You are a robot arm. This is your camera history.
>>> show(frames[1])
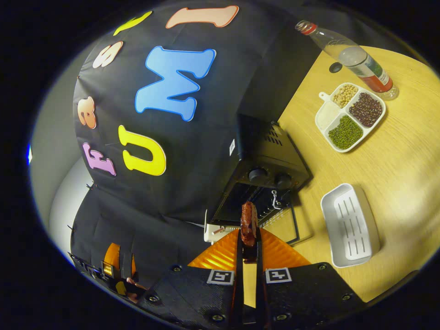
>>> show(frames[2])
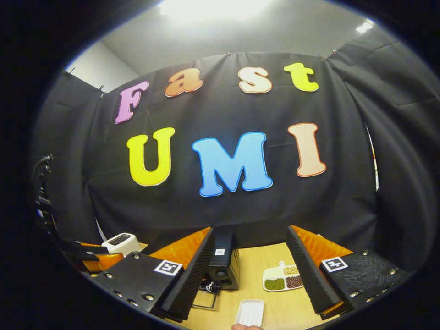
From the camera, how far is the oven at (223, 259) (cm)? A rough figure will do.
36 centimeters
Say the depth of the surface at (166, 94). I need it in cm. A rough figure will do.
72 centimeters
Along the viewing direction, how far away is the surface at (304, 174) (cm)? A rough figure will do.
63 centimeters
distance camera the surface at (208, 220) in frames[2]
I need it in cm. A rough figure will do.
68 centimeters
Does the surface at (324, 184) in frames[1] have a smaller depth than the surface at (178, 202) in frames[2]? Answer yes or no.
Yes
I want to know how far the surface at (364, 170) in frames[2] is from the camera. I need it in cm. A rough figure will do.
51 centimeters
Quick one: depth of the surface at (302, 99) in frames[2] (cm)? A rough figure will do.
65 centimeters
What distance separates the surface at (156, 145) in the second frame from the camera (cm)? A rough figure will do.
71 centimeters
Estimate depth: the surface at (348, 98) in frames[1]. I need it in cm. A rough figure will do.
19 centimeters
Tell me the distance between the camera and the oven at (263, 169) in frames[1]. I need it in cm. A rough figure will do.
28 centimeters
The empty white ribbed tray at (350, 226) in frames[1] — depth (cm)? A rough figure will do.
15 centimeters
